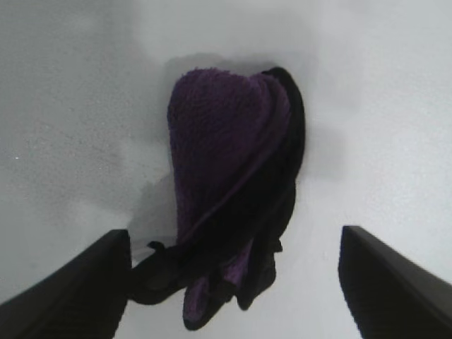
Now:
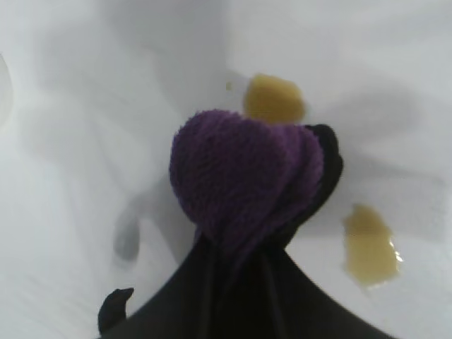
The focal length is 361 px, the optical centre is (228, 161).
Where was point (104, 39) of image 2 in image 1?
out of view
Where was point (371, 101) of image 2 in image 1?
out of view
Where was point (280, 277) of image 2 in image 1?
on the gripper
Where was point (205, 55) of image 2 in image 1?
out of view
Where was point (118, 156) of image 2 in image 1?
out of view
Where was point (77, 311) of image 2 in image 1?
out of view
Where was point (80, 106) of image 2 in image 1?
out of view
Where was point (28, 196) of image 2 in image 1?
out of view
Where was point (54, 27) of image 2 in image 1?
out of view
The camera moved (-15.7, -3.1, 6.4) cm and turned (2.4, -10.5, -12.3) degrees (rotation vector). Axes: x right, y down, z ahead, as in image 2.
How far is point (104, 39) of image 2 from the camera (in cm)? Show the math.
Same point in image 1: out of view, so can't triangulate
Depth ≈ 16.9 cm
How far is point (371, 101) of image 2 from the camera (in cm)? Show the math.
Same point in image 1: out of view, so can't triangulate
Depth ≈ 13.7 cm
